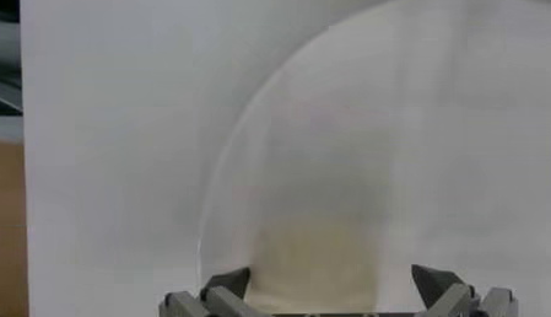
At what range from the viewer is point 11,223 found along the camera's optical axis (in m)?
1.02

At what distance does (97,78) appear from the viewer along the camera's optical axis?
263 millimetres

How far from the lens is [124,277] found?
26.2cm

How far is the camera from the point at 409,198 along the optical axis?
0.24 meters

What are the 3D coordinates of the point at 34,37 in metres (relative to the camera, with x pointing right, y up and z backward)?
(-0.146, 0.073, -0.266)

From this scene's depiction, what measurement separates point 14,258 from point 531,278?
1.13 metres

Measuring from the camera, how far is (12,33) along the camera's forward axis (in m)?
0.78

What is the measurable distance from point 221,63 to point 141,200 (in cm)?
9.9

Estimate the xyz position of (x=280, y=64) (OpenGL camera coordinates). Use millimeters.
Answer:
(4, 57, -252)

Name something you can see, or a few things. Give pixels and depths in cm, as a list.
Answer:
- bun (329, 263): 24.7 cm

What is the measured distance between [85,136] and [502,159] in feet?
0.85

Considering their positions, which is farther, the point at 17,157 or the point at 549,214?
the point at 17,157

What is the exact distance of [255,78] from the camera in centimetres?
25.4

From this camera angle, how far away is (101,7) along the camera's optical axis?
262 millimetres

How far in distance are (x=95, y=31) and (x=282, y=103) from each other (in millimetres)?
126

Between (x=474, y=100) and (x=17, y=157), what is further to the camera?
(x=17, y=157)

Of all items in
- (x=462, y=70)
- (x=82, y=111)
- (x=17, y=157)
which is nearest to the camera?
(x=462, y=70)

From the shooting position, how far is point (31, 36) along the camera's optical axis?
266 millimetres
